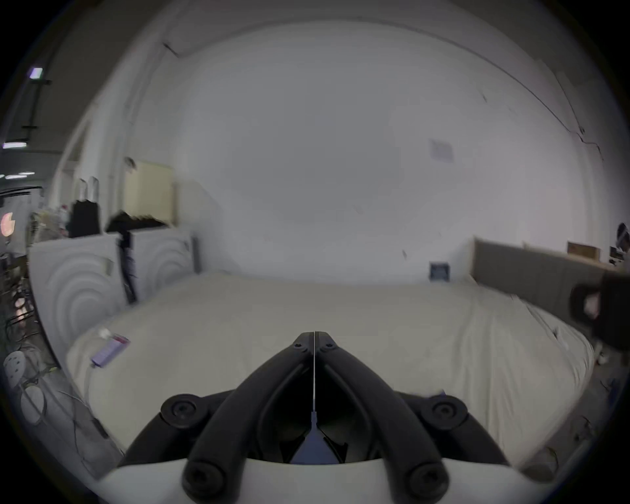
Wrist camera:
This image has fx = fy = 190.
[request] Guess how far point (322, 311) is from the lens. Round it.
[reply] 0.78 m.
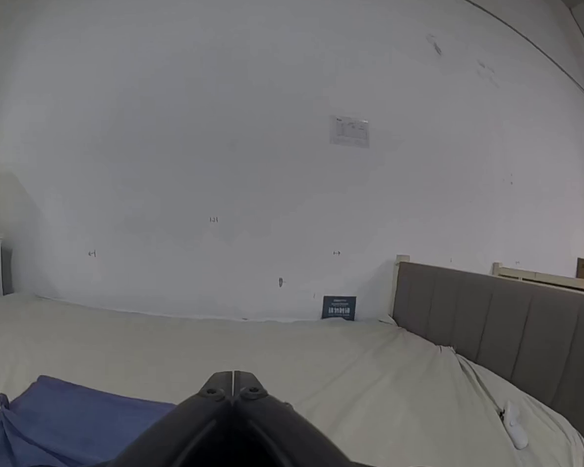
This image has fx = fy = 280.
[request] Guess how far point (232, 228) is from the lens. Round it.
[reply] 1.31 m.
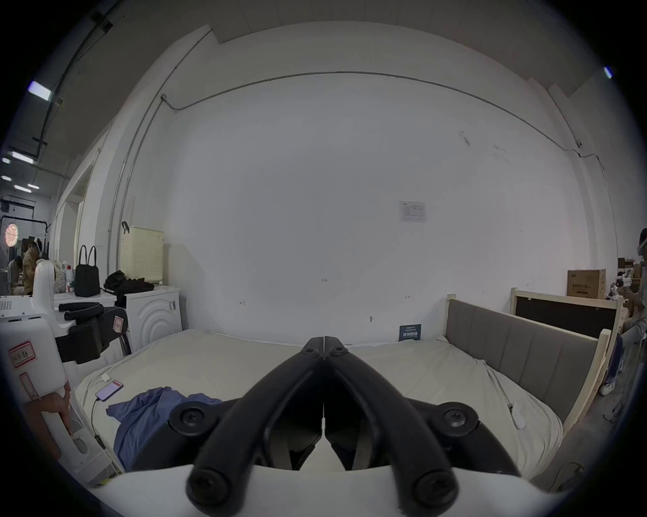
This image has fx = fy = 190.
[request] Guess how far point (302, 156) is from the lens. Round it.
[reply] 1.42 m.
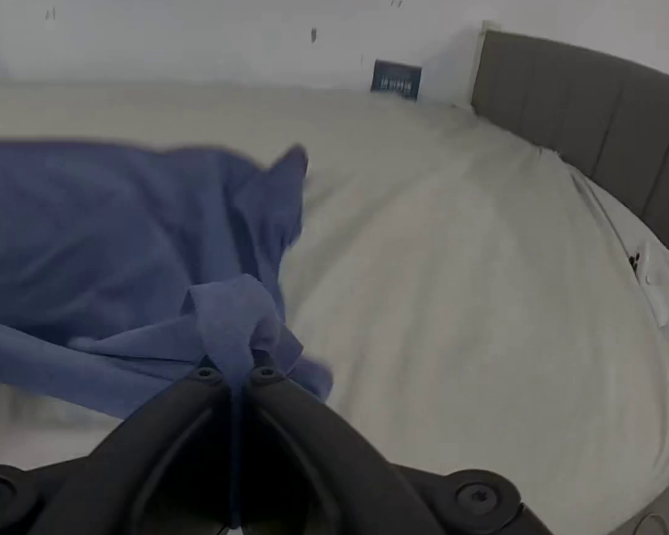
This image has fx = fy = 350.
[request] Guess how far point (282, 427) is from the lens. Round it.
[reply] 0.08 m.
